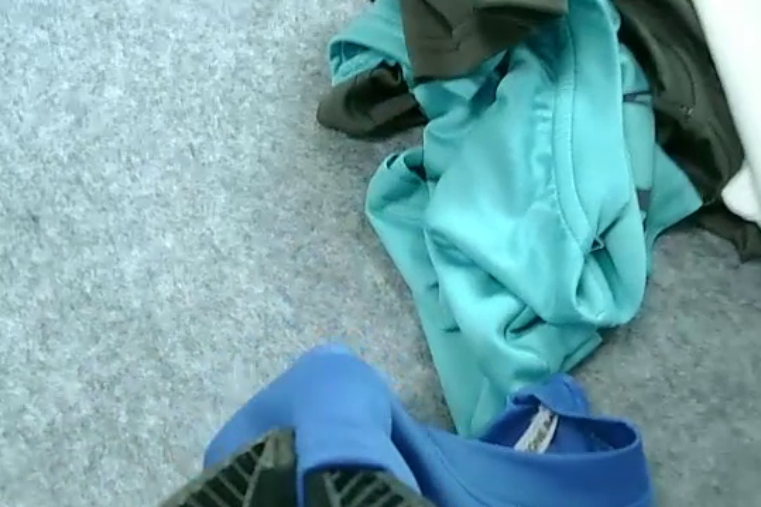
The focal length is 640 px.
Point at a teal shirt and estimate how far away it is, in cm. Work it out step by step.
Pixel: (517, 232)
Opposite edges: (380, 237), (654, 122)
Span in the image = sqrt((654 - 380)^2 + (237 - 122)^2) = 297 px
True span ≈ 12.7 cm
Distance = focal length * true span / span in the image = 640 * 12.7 / 297 = 27.4 cm
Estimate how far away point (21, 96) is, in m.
0.329
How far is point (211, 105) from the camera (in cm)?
32.7
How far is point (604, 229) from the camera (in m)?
0.250
